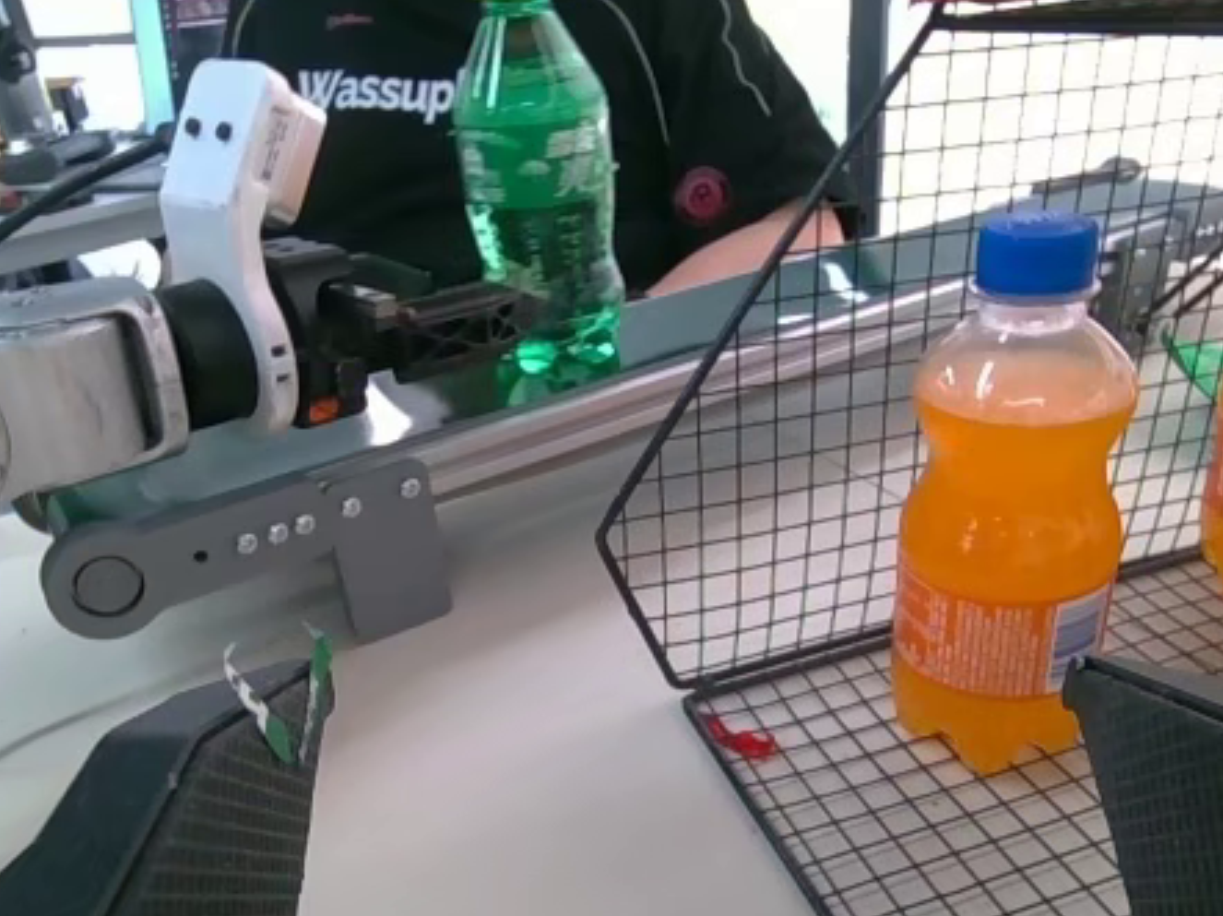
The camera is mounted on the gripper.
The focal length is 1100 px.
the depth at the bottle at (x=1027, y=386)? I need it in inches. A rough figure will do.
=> Somewhere near 11 inches.
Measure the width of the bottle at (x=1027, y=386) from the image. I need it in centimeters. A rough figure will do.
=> 5 centimeters, roughly.
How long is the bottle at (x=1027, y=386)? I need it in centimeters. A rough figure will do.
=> It's about 16 centimeters long.
